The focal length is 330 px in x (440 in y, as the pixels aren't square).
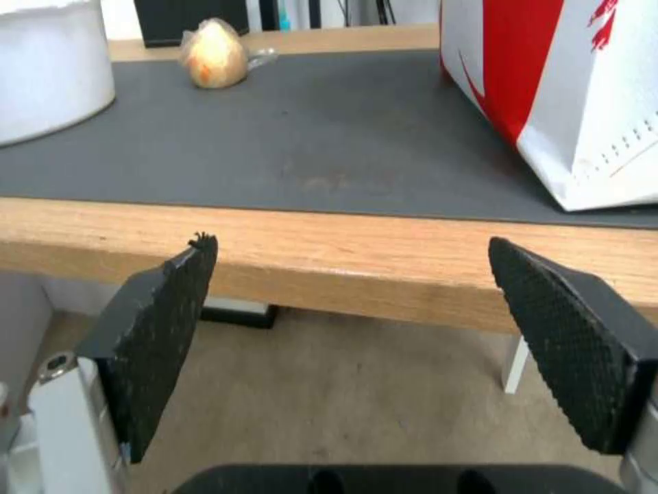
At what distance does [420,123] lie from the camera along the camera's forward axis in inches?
12.77

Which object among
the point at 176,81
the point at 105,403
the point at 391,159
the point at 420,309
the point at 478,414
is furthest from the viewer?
the point at 478,414

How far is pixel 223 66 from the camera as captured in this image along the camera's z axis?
0.435 m

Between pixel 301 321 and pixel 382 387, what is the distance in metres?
0.358

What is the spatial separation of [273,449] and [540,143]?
903 millimetres

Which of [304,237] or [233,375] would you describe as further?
[233,375]

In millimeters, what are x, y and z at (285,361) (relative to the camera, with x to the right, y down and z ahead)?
(-149, 294, 1128)

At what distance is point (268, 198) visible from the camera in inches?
9.88

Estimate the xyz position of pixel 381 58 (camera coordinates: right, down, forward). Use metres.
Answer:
(0.079, -0.213, 0.511)

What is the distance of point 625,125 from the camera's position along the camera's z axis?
190 mm

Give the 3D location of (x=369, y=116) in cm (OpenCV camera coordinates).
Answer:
(4.1, -10.0, 34.8)

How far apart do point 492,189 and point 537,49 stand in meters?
0.070

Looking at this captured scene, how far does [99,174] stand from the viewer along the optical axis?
0.301 m

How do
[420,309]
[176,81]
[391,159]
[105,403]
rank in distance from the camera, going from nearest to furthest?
1. [105,403]
2. [420,309]
3. [391,159]
4. [176,81]

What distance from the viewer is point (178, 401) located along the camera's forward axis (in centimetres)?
105.0

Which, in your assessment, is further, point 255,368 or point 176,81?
point 255,368

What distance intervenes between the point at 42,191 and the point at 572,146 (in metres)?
0.403

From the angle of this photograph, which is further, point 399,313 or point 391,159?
point 391,159

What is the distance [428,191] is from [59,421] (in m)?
0.224

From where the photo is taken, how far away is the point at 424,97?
0.376 m

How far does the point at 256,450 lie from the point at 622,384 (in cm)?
98.2

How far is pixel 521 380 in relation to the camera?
1029 mm

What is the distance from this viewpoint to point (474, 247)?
20.2 cm
